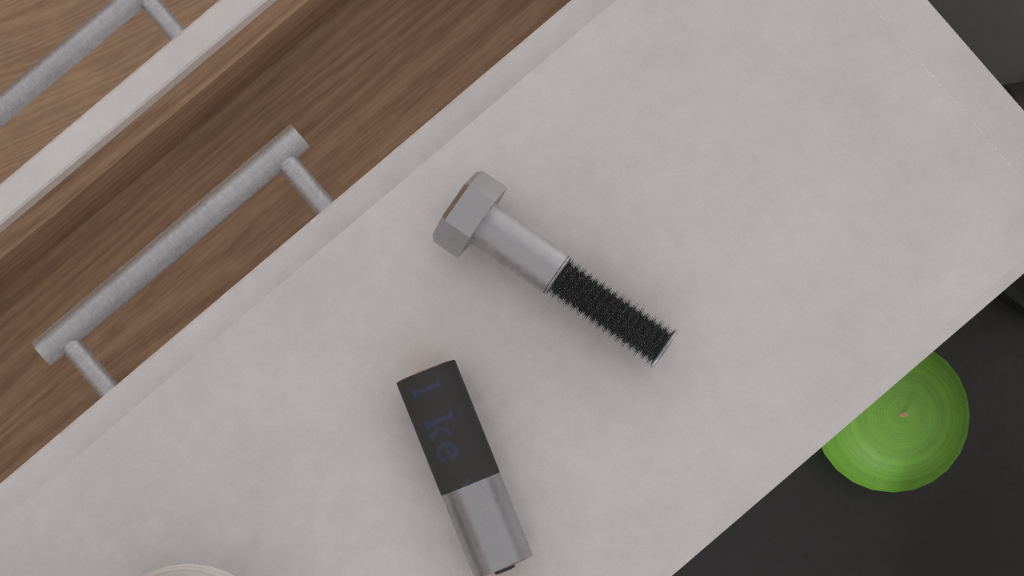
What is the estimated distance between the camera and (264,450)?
0.85 m

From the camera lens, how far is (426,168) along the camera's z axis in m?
0.86

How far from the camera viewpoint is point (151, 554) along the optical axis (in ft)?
2.78

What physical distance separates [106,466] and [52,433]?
18.7 centimetres

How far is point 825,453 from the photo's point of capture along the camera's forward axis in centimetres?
128.3

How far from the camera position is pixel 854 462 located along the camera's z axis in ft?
4.14

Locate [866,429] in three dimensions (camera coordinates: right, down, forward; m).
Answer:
(0.175, 0.070, 1.252)

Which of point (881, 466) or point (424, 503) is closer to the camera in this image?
point (424, 503)

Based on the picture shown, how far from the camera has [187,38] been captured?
0.97m

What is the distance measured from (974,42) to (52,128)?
104.5cm

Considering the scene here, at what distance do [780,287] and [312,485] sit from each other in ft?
0.56

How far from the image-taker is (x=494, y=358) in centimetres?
85.2

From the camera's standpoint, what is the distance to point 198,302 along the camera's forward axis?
1.03 m

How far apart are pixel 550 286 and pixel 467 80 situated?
22.2 cm

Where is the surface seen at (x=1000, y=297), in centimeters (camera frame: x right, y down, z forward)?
(25.3, 0.5, 131.2)

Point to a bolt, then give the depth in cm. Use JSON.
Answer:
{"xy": [542, 265], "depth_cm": 83.3}

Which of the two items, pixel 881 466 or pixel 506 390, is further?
pixel 881 466

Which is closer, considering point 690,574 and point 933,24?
point 933,24
